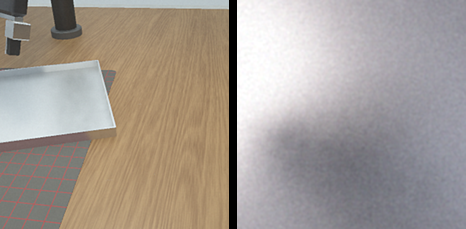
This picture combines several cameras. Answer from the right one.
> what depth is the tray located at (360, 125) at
about 257 millimetres
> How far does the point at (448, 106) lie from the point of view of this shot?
about 258 millimetres
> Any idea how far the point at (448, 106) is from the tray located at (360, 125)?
about 41 millimetres
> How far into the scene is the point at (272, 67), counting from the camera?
about 251 millimetres
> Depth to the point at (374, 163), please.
about 261 millimetres
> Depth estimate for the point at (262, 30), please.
about 248 millimetres
